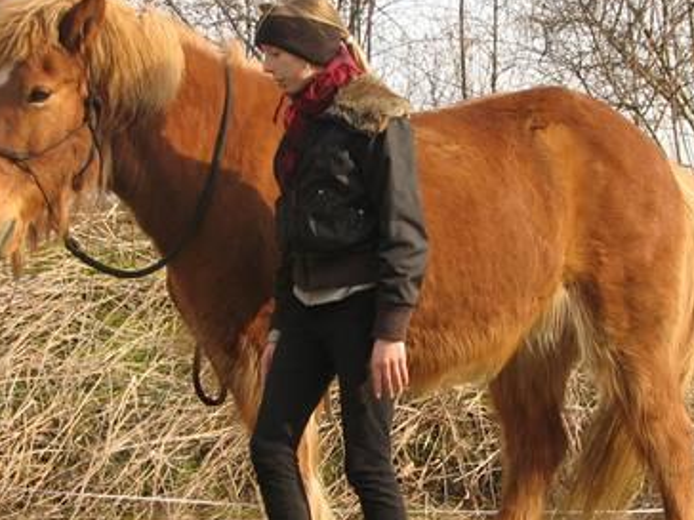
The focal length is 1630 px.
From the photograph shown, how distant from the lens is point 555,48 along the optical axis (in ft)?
36.0

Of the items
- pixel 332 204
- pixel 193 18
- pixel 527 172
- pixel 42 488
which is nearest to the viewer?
pixel 332 204

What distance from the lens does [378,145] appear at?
4633mm

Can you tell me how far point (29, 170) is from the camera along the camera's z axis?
16.1 feet

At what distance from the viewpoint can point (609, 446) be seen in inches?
242

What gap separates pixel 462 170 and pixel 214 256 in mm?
943

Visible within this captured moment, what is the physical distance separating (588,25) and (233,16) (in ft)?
7.66

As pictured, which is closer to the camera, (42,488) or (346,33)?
(346,33)

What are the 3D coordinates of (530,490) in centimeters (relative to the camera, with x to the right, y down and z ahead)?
(68, 86, 604)

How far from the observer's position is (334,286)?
15.3ft

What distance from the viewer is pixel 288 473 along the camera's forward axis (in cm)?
485

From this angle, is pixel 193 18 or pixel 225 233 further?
pixel 193 18

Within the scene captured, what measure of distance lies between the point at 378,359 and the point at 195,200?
968 mm

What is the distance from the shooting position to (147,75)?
5125mm

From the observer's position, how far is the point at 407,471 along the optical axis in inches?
327

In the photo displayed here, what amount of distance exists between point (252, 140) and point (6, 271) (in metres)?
4.08

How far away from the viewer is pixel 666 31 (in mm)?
10595

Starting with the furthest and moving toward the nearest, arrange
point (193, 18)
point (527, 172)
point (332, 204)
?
point (193, 18) → point (527, 172) → point (332, 204)

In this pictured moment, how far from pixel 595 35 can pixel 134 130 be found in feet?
20.1

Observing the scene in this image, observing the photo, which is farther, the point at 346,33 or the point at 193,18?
the point at 193,18

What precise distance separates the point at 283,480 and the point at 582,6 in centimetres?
655

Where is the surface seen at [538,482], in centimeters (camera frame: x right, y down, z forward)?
(71, 83, 607)

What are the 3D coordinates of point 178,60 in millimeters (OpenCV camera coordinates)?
(-541, -641, 5210)
